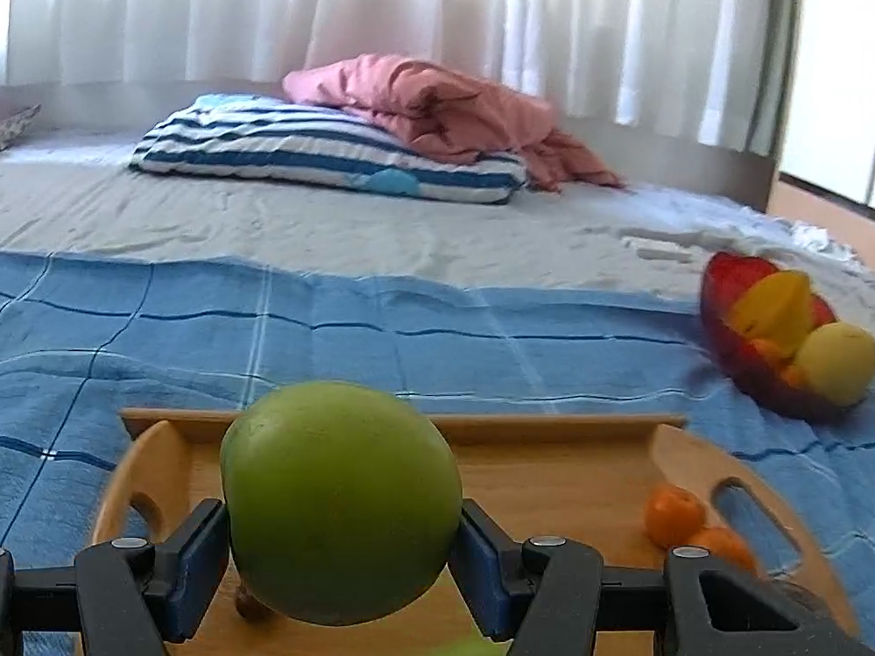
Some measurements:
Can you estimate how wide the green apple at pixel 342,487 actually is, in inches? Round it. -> 2 inches.
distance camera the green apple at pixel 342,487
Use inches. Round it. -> 5 inches.
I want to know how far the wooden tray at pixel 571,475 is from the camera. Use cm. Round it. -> 38 centimeters.
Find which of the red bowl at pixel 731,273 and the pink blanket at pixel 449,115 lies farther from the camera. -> The pink blanket.
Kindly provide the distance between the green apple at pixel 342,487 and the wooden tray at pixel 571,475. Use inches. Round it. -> 12 inches.
